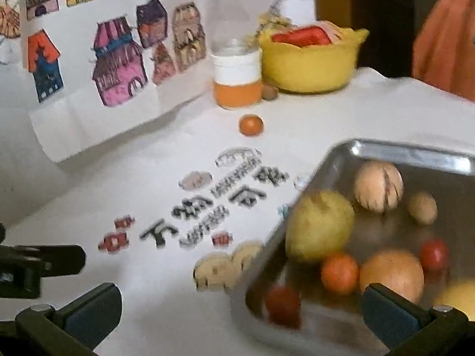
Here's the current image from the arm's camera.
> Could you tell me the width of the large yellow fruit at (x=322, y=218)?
roughly 5.0 cm
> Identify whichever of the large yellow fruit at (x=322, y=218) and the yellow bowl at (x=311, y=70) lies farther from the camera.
The yellow bowl is farther.
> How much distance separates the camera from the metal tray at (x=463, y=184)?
The metal tray at (x=463, y=184) sits about 35.8 cm away.
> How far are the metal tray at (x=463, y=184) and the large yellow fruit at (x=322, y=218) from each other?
My estimate is 20.5 cm.
